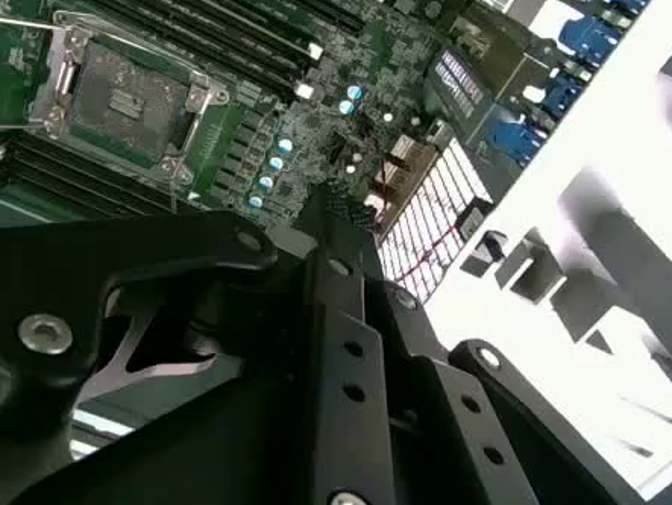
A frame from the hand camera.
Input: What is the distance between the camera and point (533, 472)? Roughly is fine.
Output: 0.10 m
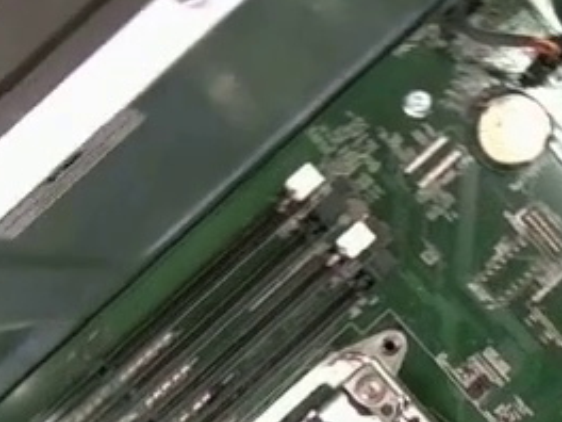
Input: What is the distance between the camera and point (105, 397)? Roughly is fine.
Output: 0.24 m
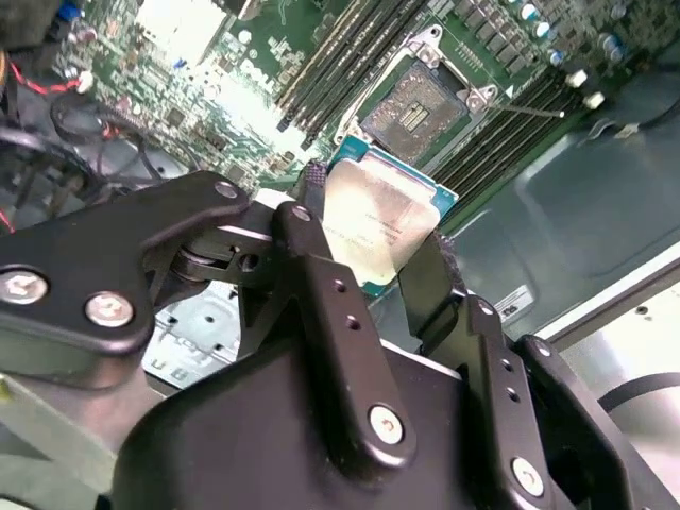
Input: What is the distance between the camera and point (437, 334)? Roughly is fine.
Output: 0.12 m
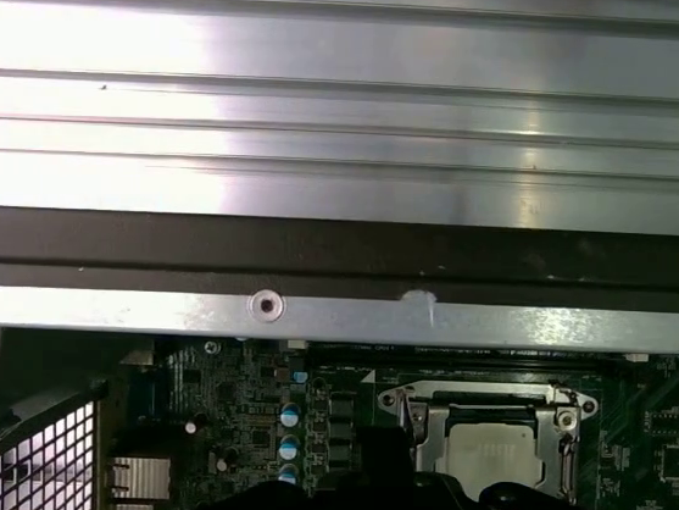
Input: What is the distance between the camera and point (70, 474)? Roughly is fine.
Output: 0.17 m
